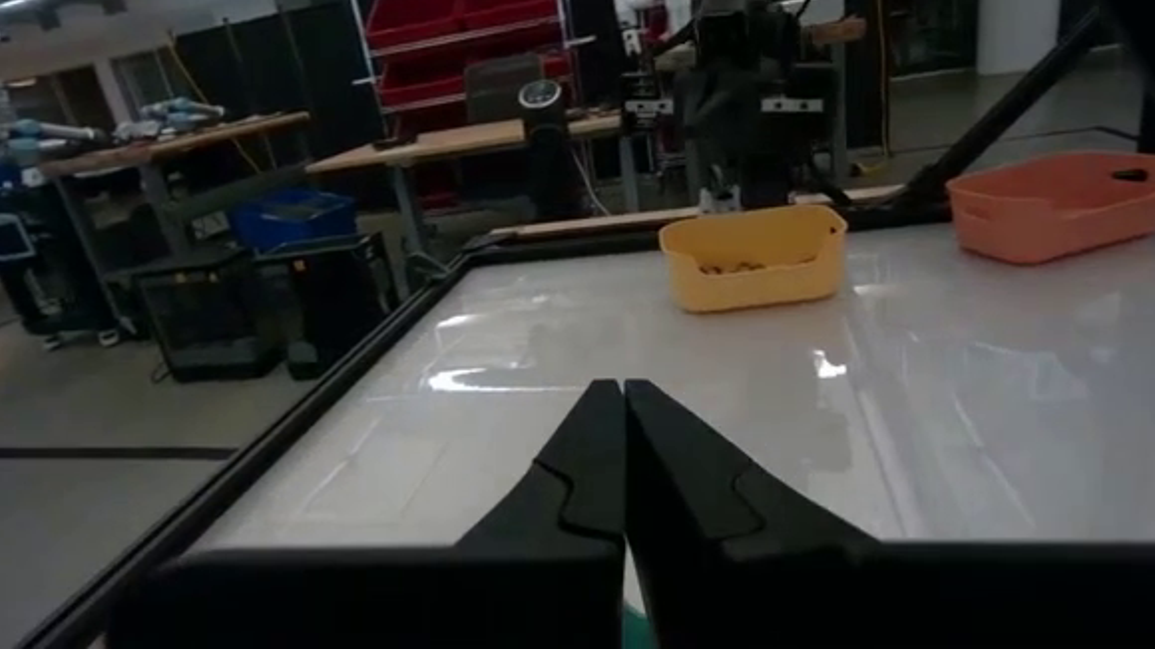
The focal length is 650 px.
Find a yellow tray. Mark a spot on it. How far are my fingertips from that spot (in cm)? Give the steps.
Where the fingertips would meet: pixel (621, 409), depth ≈ 11.0 cm
Yellow tray: pixel (763, 239), depth ≈ 60.8 cm
Forward = object depth - fingertip depth = 60.8 - 11.0 = 49.8 cm
Right of the fingertips ≈ 18.0 cm
Down from the fingertips ≈ -7.3 cm
Total distance = √(forward² + right² + down²) = √(49.8² + 18.0² + (-7.3)²) = 53.5 cm
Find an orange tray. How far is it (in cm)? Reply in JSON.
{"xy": [1050, 208], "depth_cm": 50.7}
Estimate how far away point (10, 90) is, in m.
4.392
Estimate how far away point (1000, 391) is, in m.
0.384
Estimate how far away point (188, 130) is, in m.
3.717
